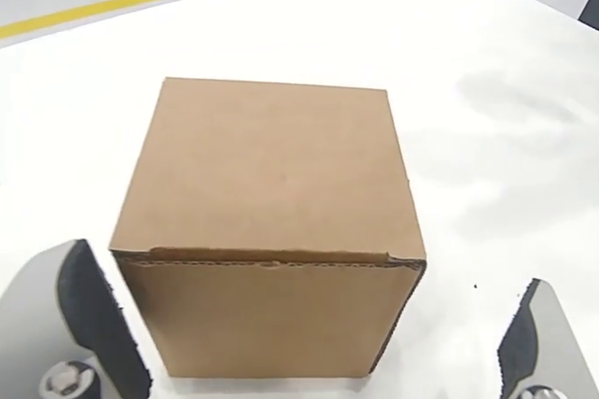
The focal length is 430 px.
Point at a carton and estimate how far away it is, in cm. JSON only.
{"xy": [264, 239], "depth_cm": 11.3}
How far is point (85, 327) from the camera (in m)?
0.090
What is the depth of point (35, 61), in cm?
29.4
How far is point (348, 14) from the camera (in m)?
0.368
